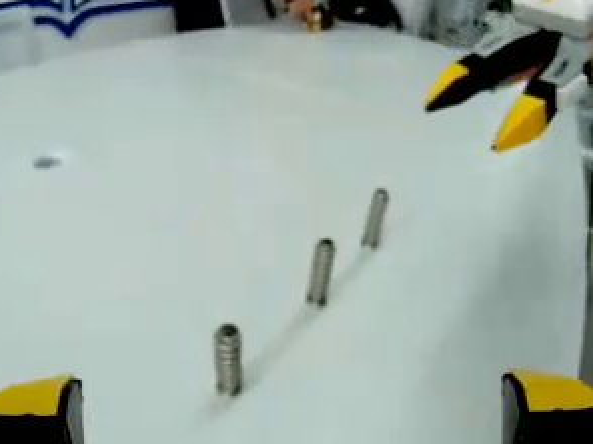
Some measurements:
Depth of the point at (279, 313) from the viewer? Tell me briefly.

Looks like 319 mm.

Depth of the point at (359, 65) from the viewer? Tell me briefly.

Looks like 1046 mm.

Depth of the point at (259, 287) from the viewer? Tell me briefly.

Looks like 339 mm.

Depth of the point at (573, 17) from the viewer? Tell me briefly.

Looks like 243 mm.

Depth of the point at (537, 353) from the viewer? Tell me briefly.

Looks like 295 mm.

